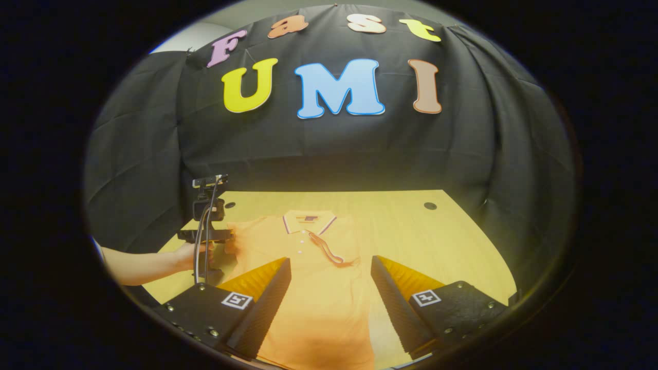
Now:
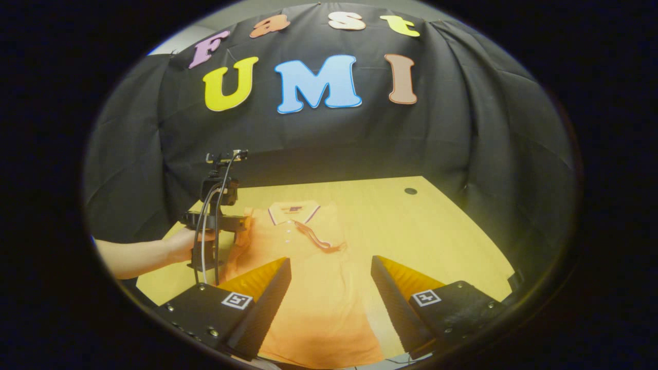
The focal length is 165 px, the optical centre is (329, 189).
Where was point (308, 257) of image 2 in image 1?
[319, 270]
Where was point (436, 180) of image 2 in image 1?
[456, 195]
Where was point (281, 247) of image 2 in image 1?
[293, 258]
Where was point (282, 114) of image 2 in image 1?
[302, 119]
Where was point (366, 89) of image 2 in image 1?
[389, 96]
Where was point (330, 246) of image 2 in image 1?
[343, 261]
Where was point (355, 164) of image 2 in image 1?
[376, 174]
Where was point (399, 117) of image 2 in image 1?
[423, 127]
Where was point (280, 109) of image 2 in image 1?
[301, 113]
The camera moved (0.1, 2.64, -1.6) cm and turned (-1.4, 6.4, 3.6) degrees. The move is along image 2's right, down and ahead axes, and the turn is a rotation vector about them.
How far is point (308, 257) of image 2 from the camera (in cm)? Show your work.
In image 1: (319, 270)
Lens distortion: too large to triangulate
Depth ≈ 35.2 cm
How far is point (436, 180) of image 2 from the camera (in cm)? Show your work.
In image 1: (456, 195)
Lens distortion: too large to triangulate
Depth ≈ 76.7 cm
